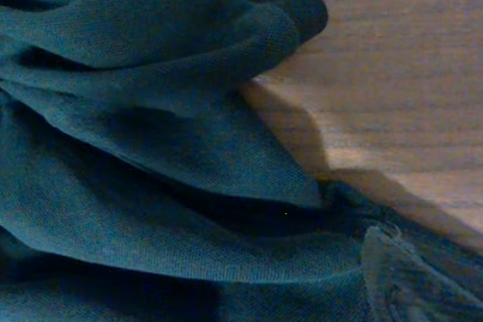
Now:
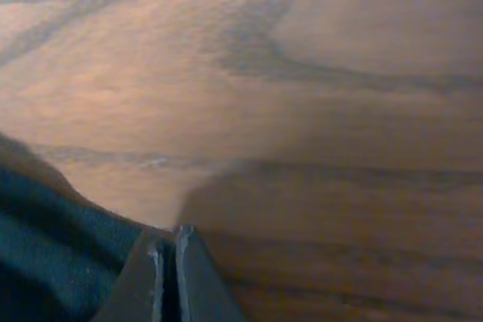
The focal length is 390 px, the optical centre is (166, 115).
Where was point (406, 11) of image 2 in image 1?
out of view
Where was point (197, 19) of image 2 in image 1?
out of view
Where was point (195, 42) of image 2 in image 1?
out of view
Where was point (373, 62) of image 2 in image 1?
out of view
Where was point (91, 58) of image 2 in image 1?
out of view
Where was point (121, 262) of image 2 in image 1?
on the gripper
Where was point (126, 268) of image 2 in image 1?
on the gripper
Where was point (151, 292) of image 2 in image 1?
on the gripper
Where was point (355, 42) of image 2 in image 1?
out of view
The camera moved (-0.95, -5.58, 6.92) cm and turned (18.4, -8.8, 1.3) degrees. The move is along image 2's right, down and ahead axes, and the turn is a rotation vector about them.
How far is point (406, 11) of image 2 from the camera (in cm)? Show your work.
In image 1: out of view, so can't triangulate
Depth by eye: about 9.6 cm
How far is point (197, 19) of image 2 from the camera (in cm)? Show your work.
In image 1: out of view, so can't triangulate
Depth by eye: about 12.0 cm
